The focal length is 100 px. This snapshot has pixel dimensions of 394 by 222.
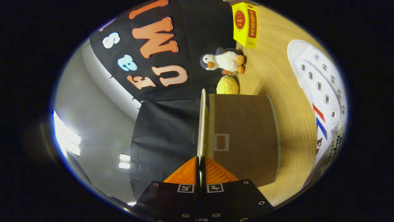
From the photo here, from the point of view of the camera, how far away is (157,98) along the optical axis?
136.0 cm

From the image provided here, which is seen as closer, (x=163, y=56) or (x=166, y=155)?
(x=163, y=56)

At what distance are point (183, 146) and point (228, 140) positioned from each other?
0.93 meters

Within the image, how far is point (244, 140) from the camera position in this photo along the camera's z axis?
0.19 m

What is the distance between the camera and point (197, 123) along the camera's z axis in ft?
3.71

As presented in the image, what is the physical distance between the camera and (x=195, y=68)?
30.83 inches

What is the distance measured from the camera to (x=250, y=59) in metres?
0.32

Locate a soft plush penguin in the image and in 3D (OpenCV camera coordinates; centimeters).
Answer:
[223,60], at (10.7, -29.3, 39.8)

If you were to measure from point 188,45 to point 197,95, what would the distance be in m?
0.69

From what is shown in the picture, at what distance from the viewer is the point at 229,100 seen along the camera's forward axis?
0.23 m

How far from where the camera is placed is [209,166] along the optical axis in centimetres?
11.0

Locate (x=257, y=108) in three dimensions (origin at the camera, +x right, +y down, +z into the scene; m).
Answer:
(0.139, -0.018, 0.215)

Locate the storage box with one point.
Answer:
(246,138)

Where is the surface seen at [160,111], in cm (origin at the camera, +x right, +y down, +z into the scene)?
(-54.6, -5.8, 130.1)

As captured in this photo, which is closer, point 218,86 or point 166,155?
point 218,86

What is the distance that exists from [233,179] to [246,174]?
0.11 metres

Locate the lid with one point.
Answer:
[202,123]

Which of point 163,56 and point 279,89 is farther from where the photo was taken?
point 163,56

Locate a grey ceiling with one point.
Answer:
[92,123]

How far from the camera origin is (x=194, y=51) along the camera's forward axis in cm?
60.4

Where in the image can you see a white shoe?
(323,86)

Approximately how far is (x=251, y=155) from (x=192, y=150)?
89.7cm

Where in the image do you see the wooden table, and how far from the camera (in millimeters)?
[277, 71], 169 millimeters
